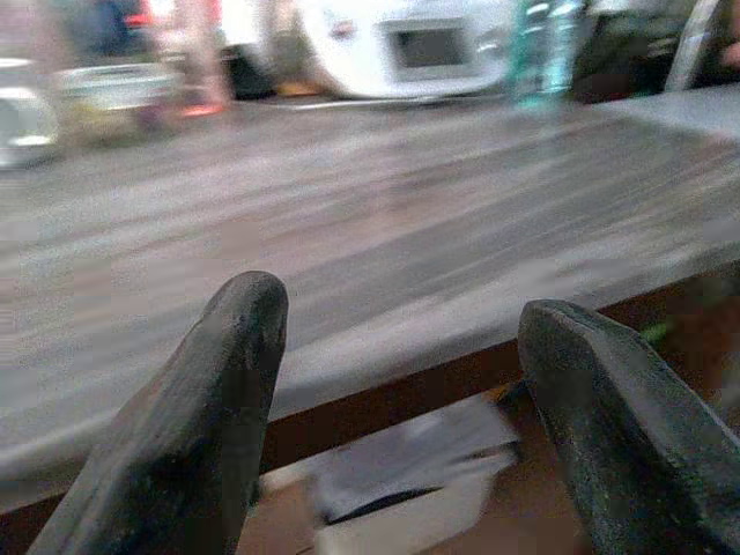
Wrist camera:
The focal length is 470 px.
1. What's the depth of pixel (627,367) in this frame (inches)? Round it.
3 in
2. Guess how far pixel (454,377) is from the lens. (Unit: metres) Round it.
0.21 m
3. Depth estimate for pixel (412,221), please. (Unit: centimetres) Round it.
30 cm
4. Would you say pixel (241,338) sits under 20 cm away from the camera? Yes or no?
yes
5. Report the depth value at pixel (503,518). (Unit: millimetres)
869 mm
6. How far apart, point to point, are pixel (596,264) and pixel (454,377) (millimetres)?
108 mm
